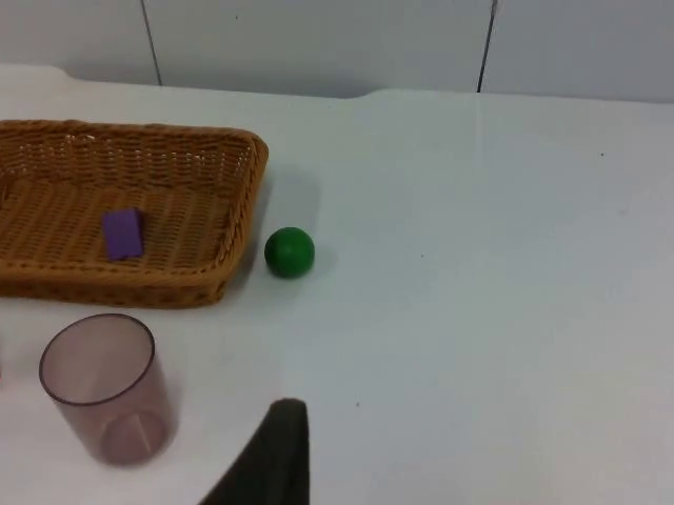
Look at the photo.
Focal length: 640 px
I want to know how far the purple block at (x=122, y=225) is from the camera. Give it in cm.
approximately 56.3 centimetres
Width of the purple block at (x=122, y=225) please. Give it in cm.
approximately 3.2 centimetres
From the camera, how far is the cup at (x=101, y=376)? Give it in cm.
approximately 44.8 centimetres
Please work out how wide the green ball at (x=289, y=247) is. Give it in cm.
approximately 4.3 centimetres
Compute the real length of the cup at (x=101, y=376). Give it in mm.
approximately 103 millimetres
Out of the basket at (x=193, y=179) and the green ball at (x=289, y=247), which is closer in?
the green ball
